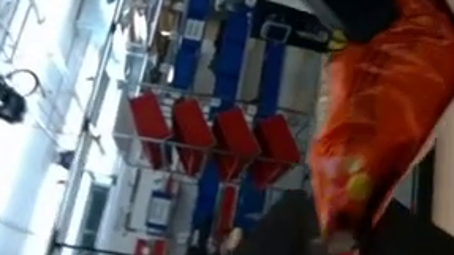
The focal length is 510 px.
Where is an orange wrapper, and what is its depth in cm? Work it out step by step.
Location: (401, 73)
Endpoints: (328, 72), (434, 128)
Size in pixels = √((434 - 328)² + (128 - 72)²) = 120 px
Actual size ≈ 2.5 cm
Distance from the camera = focal length · actual size / size in pixels = 510 · 2.5 / 120 = 10.6 cm
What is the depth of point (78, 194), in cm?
466.0
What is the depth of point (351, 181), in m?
0.100
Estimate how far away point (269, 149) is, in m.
3.915
